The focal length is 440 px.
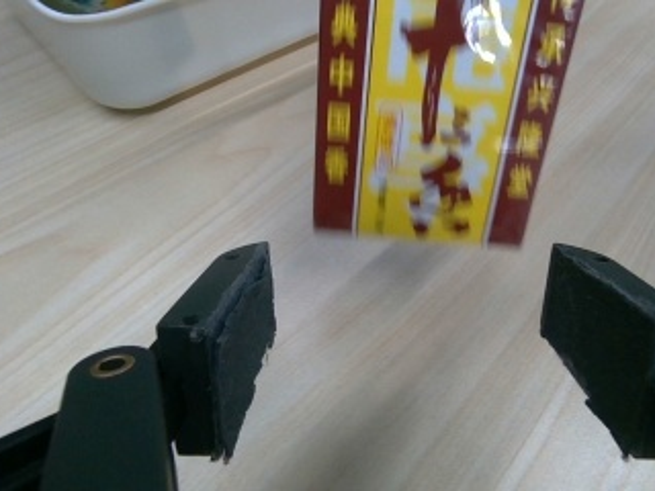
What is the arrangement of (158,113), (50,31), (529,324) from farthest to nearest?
(158,113) > (50,31) > (529,324)

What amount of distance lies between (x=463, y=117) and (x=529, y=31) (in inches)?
0.98

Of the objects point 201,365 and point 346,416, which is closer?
point 201,365

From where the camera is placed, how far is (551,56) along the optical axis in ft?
0.337

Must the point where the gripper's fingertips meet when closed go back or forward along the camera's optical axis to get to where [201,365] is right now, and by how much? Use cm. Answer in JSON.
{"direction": "back", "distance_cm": 5.2}

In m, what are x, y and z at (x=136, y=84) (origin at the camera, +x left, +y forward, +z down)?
(0.080, 0.194, -0.068)

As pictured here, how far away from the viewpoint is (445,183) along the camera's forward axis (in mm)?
114

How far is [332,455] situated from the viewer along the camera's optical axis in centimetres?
13.3

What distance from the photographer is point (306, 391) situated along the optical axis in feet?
0.469

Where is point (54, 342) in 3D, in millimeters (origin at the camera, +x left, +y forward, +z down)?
(88, 152, 32)

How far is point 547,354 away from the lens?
0.149 metres

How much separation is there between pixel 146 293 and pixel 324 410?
7.5 cm

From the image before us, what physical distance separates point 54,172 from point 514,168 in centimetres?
18.0

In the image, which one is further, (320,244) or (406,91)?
(320,244)

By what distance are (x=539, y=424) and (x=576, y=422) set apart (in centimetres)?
1.3

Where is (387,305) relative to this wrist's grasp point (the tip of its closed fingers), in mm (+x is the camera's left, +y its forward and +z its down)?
(-1, 49, 15)

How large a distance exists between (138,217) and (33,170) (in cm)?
5.2

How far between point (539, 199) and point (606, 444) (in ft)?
0.331

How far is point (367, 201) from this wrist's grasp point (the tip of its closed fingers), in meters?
0.022

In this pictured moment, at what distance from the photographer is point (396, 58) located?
0.107 metres

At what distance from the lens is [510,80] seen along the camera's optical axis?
0.346ft

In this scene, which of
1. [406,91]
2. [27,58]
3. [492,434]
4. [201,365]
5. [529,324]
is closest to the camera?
[201,365]

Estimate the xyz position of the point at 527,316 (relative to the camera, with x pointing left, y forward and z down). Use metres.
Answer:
(-0.074, 0.157, 0.026)

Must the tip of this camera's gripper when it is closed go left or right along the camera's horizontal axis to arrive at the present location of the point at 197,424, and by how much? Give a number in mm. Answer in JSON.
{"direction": "left", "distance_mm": 39}

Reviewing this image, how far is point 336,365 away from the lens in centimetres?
14.8

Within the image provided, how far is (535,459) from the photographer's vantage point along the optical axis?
0.429 ft

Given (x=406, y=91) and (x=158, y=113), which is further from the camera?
(x=158, y=113)
